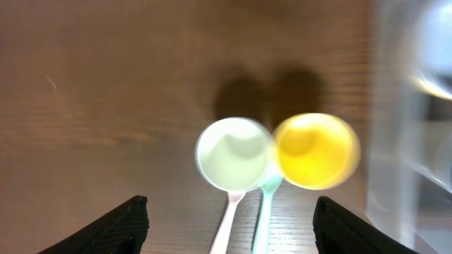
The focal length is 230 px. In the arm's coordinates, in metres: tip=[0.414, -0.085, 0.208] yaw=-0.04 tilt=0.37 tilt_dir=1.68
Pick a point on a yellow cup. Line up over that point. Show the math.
Yellow cup: at (318, 150)
Where the gripper would land: (234, 147)
Gap right in the image ≈ 0.105 m
Gap up in the image ≈ -0.012 m
Image right, in the arm's axes = (cos(yaw), sin(yaw)) = (cos(-0.04), sin(-0.04)) = (0.999, -0.040)
Image up, in the arm's axes = (-sin(yaw), cos(yaw)) = (0.040, 0.999)
Move = gap right · image right + gap up · image up = 0.105 · (0.999, -0.040) + (-0.012) · (0.040, 0.999) = (0.104, -0.016) m
New position = tip + move = (0.414, -0.085) + (0.104, -0.016) = (0.518, -0.101) m
Distance to move = √(0.104² + (-0.016)²) = 0.105 m
Lined up to begin with (within 0.02 m)? 0.105 ≥ 0.02, so no
